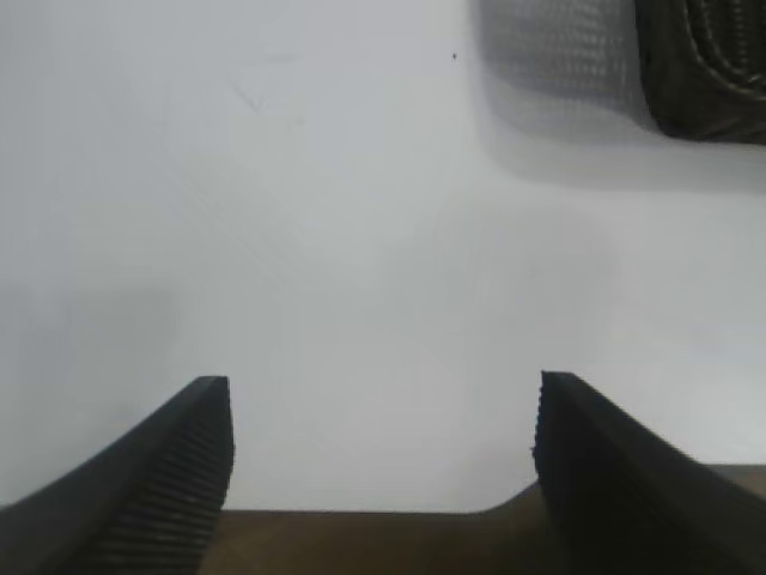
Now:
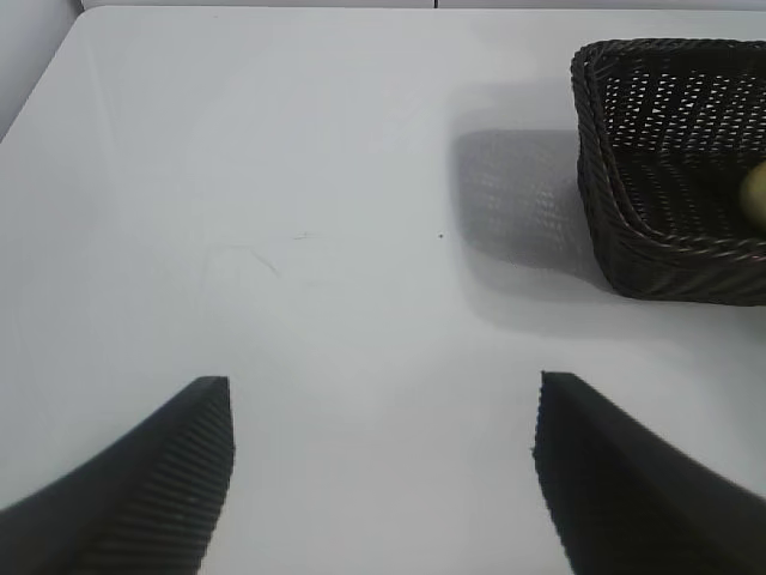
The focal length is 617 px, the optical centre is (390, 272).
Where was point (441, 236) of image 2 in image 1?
[454, 57]
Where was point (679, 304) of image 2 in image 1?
[735, 147]
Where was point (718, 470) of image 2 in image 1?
[752, 345]
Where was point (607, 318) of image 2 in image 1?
[648, 164]
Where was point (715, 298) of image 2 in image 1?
out of view
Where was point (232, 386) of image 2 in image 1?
[211, 251]
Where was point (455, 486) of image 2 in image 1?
[463, 365]
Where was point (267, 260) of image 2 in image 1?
[241, 90]
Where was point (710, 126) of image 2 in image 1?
out of view
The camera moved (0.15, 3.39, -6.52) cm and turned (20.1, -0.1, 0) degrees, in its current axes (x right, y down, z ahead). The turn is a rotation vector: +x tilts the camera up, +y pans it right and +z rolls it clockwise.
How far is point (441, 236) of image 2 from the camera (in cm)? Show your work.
In image 1: (454, 57)
Lens distortion: small
With the camera's turn undone = (454, 57) rotated by (-20.1, 0.1, 0) degrees = (452, 282)
Disparity in y = 282 - 236 = 46 px
Pixels from centre = 282 - 272 = 10 px
Depth = (focal length × move down - pixels from centre × move ahead) / disparity = (617 × 3.39 - 10 × (-6.52)) / 46 = (2091.63 - (-65.2)) / 46 = 2156.83 / 46 = 46.9 cm
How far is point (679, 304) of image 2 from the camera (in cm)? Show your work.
In image 1: (735, 147)
Lens distortion: small
With the camera's turn undone = (735, 147) rotated by (-20.1, 0.1, 0) degrees = (733, 366)
Disparity in y = 366 - 304 = 62 px
Pixels from centre = 366 - 272 = 94 px
Depth = (focal length × move down - pixels from centre × move ahead) / disparity = (617 × 3.39 - 94 × (-6.52)) / 62 = (2091.63 - (-612.88)) / 62 = 2704.51 / 62 = 43.6 cm
